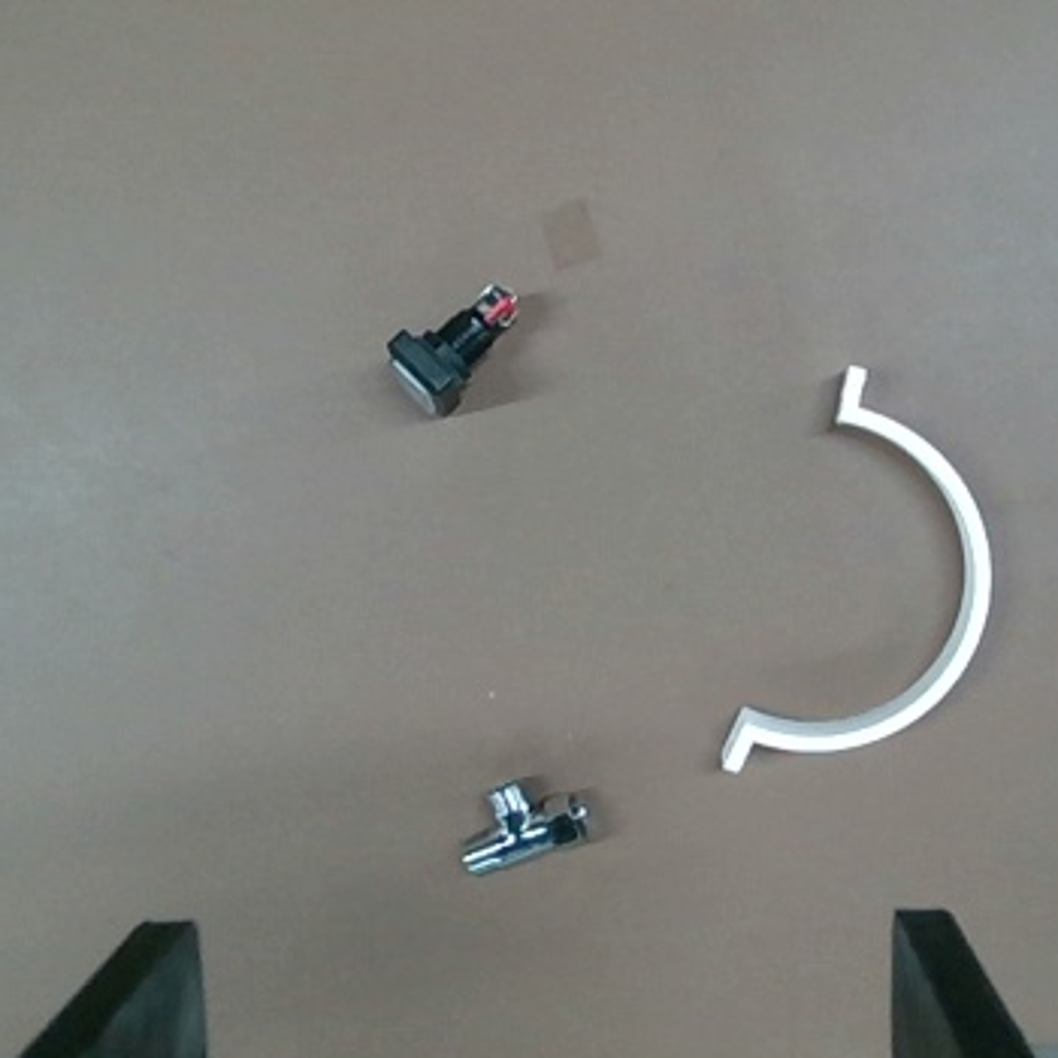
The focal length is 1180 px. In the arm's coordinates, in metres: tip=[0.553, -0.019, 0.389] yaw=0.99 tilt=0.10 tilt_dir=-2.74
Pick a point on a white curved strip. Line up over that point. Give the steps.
White curved strip: at (760, 730)
Where the gripper would land: (679, 605)
Offset right in the picture ~ 0.037 m
Offset up in the picture ~ -0.057 m
Picture right, in the arm's axes = (cos(yaw), sin(yaw)) = (cos(0.99), sin(0.99)) = (0.549, 0.836)
Picture up, in the arm's axes = (-sin(yaw), cos(yaw)) = (-0.836, 0.549)
Move = offset right * picture right + offset up * picture up = 0.037 * (0.549, 0.836) + (-0.057) * (-0.836, 0.549) = (0.068, 0.000) m
Goal = tip + move = (0.553, -0.019) + (0.068, 0.000) = (0.621, -0.019) m
Length of the move = sqrt(0.068**2 + 0.000**2) = 0.068 m
Lined up already (within 0.02 m)? 0.068 >= 0.02, so no
